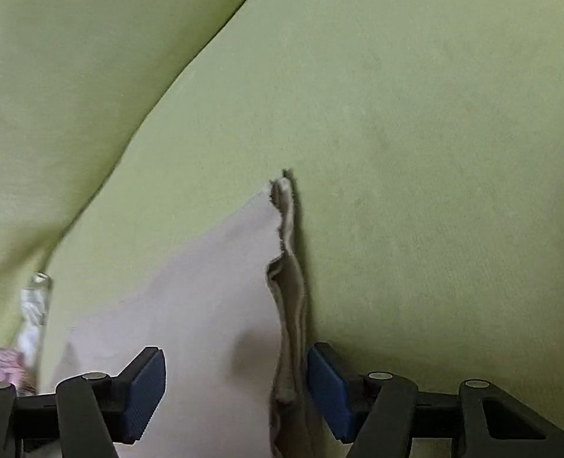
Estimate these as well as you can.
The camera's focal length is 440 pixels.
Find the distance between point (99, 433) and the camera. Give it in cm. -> 6.7 centimetres.
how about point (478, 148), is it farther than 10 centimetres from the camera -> Yes.
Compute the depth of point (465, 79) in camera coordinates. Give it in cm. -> 17.4 centimetres.
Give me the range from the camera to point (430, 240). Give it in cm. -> 16.0 centimetres.
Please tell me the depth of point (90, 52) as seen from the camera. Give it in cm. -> 42.9 centimetres.
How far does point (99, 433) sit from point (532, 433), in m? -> 0.082 metres.
